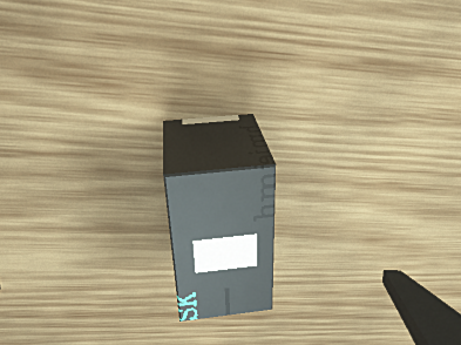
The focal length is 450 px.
Ignoring left-right and up-down, how far ahead of the fingers along the approach axis is the box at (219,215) in meters? Number only.
0.049

Exercise: find the lateral displacement from the fingertips to the box. Give it in meters.
0.007 right

Am I to the right of the spot at (268,241), meaning I should slide left?
No

whats the distance gripper tips -> the spot at (407,151)
Give it in meters. Number only.
0.152

From the tips of the fingers, how far forward along the approach axis is the spot at (268,241) in meters? Number only.
0.053

